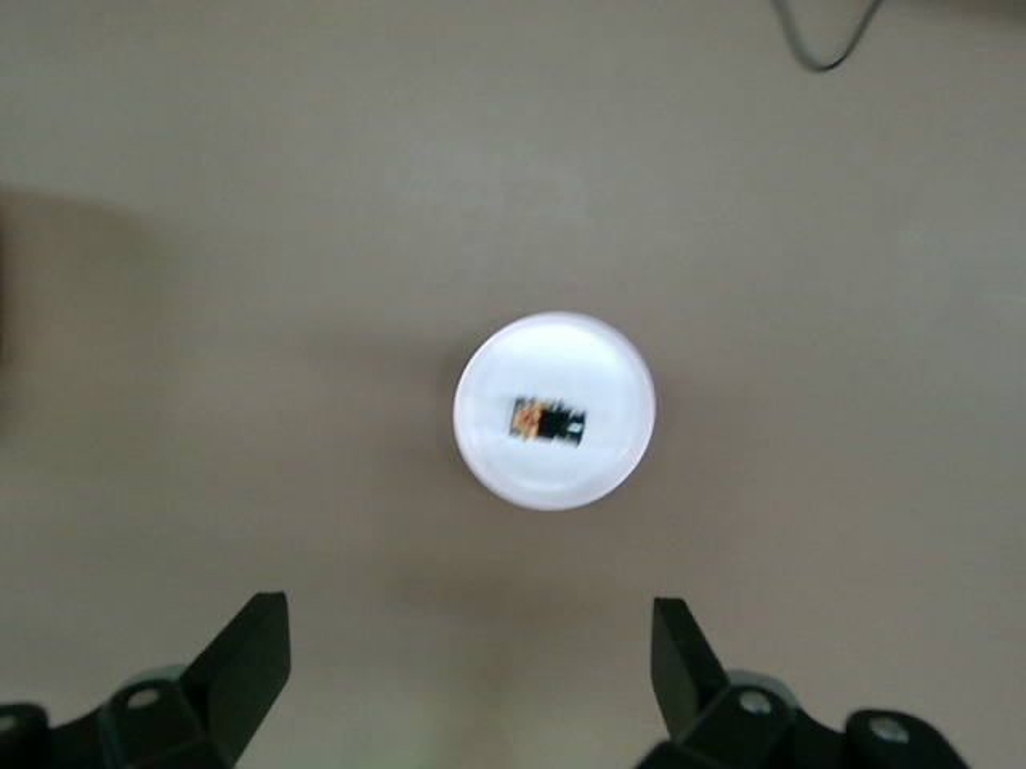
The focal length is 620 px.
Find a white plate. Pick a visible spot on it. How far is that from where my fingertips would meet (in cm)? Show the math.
Where the fingertips would meet: pixel (476, 612), depth ≈ 16.4 cm
White plate: pixel (568, 361), depth ≈ 57.8 cm
Forward = object depth − fingertip depth = 57.8 − 16.4 = 41.4 cm
Right of the fingertips ≈ 5.8 cm
Down from the fingertips ≈ -8.4 cm
Straight-line distance = √(forward² + right² + down²) = √(41.4² + 5.8² + (-8.4)²) = 42.6 cm
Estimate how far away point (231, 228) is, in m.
0.555
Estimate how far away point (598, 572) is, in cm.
62.4
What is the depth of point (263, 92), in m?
0.533
